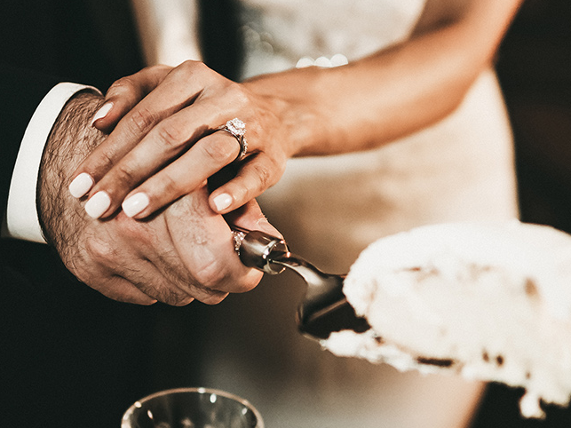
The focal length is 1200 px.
Looking at this photo, what's the depth of the white shirt cuff? Use cm. Leave out the unit.

66.2

